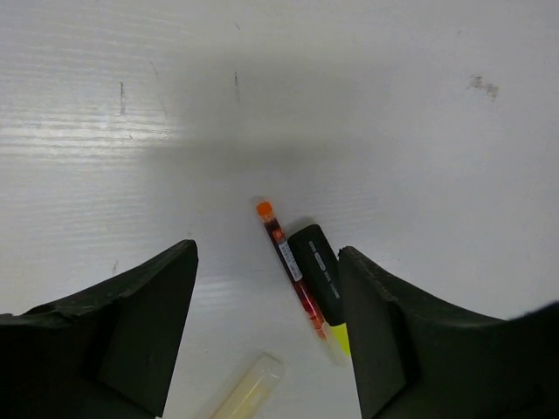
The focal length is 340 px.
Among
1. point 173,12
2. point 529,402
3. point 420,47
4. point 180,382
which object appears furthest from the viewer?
point 180,382

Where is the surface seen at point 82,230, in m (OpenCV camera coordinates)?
(-0.116, 0.010, 0.201)

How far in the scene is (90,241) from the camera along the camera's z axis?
0.20 m

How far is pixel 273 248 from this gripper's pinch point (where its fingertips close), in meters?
0.08

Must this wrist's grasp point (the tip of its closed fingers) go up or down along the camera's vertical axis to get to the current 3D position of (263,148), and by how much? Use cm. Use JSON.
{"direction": "up", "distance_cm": 5.6}

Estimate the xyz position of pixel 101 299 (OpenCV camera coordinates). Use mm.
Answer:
(-43, 21, 82)

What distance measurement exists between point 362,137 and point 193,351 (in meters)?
0.19

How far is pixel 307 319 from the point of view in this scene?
25.2cm

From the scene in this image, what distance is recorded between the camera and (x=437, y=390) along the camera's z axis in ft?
0.20

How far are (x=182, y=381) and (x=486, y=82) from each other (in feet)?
0.99

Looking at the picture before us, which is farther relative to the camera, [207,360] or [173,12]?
[207,360]

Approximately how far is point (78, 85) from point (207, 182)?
0.281 feet

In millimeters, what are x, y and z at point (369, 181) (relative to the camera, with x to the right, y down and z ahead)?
(62, -22, 236)

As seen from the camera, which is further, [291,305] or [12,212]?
[291,305]

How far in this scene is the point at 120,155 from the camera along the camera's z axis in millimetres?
196

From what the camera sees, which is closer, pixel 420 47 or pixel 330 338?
pixel 420 47

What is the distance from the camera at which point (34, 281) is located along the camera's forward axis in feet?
0.66

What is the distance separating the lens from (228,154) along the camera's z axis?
0.689 feet

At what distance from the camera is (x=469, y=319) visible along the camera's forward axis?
68 millimetres

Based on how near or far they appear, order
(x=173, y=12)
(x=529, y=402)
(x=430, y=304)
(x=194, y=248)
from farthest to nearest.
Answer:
(x=173, y=12) → (x=194, y=248) → (x=430, y=304) → (x=529, y=402)

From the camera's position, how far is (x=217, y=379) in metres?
0.25

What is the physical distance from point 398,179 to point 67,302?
0.701 ft

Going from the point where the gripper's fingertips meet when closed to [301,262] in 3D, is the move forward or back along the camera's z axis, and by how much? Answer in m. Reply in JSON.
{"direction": "forward", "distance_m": 0.081}

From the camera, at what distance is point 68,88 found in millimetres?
182

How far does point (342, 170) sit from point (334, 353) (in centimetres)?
14.3

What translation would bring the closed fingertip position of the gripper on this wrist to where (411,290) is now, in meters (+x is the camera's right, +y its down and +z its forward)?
(0.042, 0.005, -0.056)

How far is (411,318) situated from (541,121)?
269 mm
